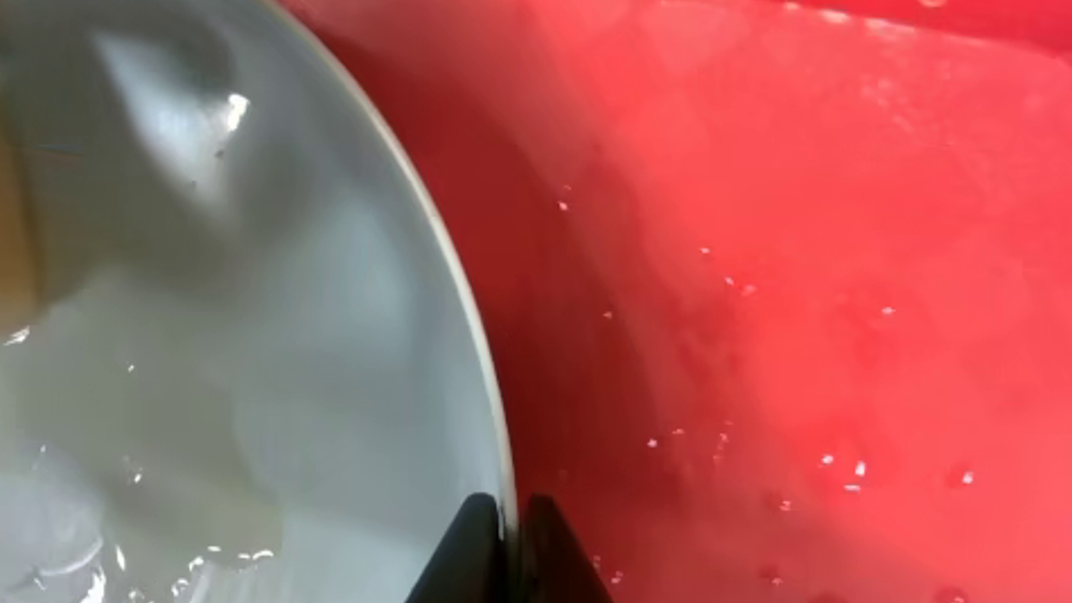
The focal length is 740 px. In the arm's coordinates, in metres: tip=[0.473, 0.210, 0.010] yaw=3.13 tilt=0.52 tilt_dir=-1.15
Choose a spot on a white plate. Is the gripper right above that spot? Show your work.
White plate: at (238, 405)
Going straight down, the gripper lands at: (532, 496)
Offset right in the picture ≈ -0.047 m
Offset up in the picture ≈ 0.012 m
Picture right, in the arm's axes = (cos(yaw), sin(yaw)) = (cos(3.13), sin(3.13)) = (-1.000, 0.012)
Picture up, in the arm's axes = (-sin(yaw), cos(yaw)) = (-0.012, -1.000)
Move = offset right × picture right + offset up × picture up = -0.047 × (-1.000, 0.012) + 0.012 × (-0.012, -1.000) = (0.047, -0.013) m
New position = tip + move = (0.473, 0.210) + (0.047, -0.013) = (0.520, 0.197) m
Length of the move = √(0.047² + (-0.013)²) = 0.049 m
Lined up (within 0.02 m)? 0.049 ≥ 0.02, so no
